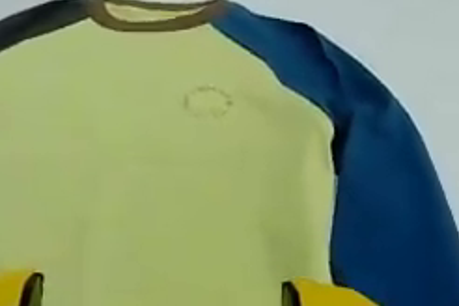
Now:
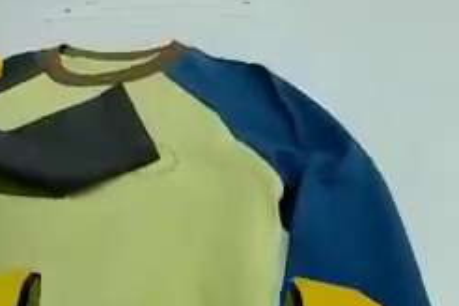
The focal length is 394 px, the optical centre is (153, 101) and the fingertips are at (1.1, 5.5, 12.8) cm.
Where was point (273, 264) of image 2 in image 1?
[325, 206]
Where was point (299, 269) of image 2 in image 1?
[345, 216]
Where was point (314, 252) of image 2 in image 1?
[360, 200]
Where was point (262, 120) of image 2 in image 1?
[309, 72]
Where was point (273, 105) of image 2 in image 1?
[319, 60]
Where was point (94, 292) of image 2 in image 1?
[145, 230]
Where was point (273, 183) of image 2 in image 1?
[324, 127]
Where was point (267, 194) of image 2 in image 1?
[319, 137]
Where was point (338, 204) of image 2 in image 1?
[381, 157]
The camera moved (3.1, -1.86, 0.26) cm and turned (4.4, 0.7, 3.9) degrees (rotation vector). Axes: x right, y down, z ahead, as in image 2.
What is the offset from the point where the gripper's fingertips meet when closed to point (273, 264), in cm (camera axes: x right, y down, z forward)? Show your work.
Same point in image 1: (325, 206)
Lens distortion: too large to triangulate
Depth ≈ 17.8 cm
Right of the camera ≈ 6.0 cm
Down from the camera ≈ 8.1 cm
From the fingertips = (right, down, depth) - fingertips = (6.0, 8.1, 17.8) - (1.1, 5.5, 12.8) = (4.9, 2.6, 5.0) cm
Between the fingers? no
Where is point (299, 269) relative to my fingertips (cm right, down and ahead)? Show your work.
Same point in image 1: (345, 216)
Lens distortion: too large to triangulate
Depth ≈ 17.4 cm
Right of the camera ≈ 7.3 cm
Down from the camera ≈ 8.4 cm
From the fingertips = (right, down, depth) - fingertips = (7.3, 8.4, 17.4) - (1.1, 5.5, 12.8) = (6.2, 2.9, 4.6) cm
Between the fingers? no
